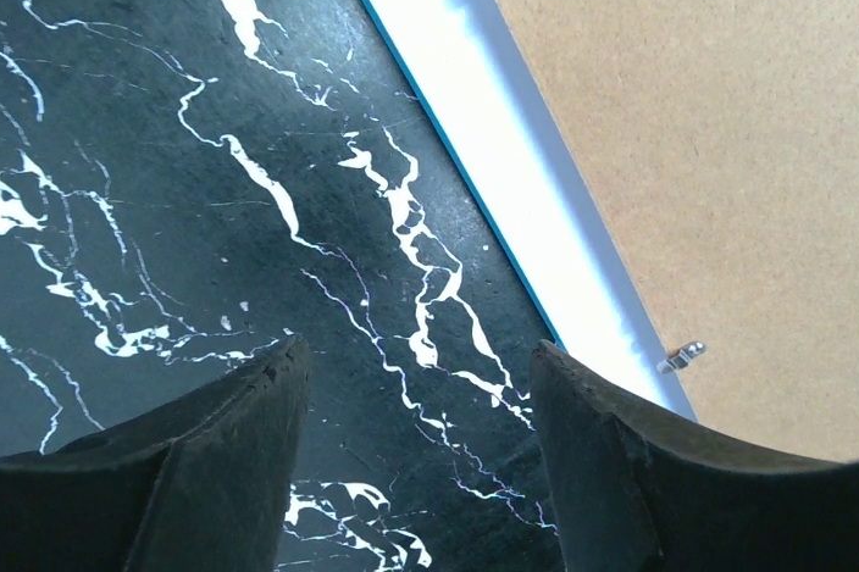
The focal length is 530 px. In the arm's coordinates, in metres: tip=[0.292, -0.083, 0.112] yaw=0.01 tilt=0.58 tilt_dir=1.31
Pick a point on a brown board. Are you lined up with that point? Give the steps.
Brown board: pixel (749, 101)
Where the gripper would land: (384, 257)
Gap right in the picture ≈ 0.156 m
Gap up in the picture ≈ 0.068 m
Picture right, in the arm's axes = (cos(yaw), sin(yaw)) = (cos(0.01), sin(0.01)) = (1.000, 0.010)
Picture up, in the arm's axes = (-sin(yaw), cos(yaw)) = (-0.010, 1.000)
Move = gap right · picture right + gap up · picture up = 0.156 · (1.000, 0.010) + 0.068 · (-0.010, 1.000) = (0.155, 0.070) m
New position = tip + move = (0.292, -0.083) + (0.155, 0.070) = (0.447, -0.013) m
Length of the move = √(0.155² + 0.070²) = 0.170 m
Lined up (within 0.02 m)? 0.170 ≥ 0.02, so no
